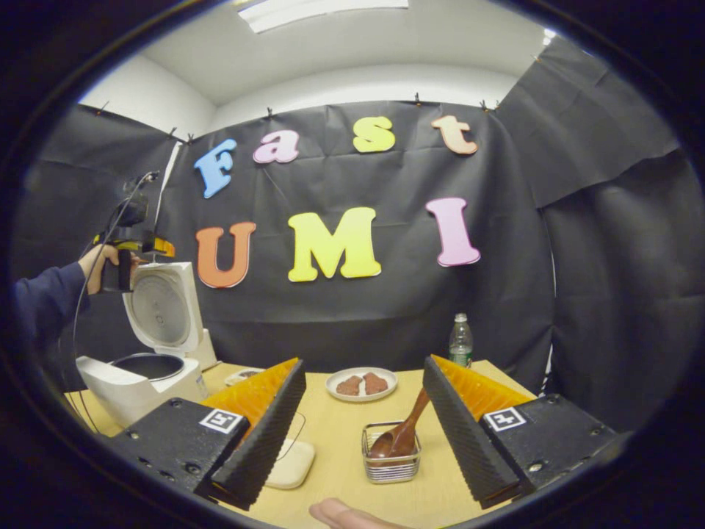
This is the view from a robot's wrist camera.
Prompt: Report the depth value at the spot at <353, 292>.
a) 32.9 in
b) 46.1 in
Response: a

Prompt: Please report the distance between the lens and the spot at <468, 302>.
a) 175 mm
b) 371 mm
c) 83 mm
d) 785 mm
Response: d

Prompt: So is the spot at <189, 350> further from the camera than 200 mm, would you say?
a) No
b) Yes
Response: b

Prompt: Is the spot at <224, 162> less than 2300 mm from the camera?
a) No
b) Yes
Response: b

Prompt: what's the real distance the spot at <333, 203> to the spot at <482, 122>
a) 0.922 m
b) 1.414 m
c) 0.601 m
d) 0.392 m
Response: a

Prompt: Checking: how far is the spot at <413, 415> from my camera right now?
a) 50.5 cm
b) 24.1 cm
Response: b

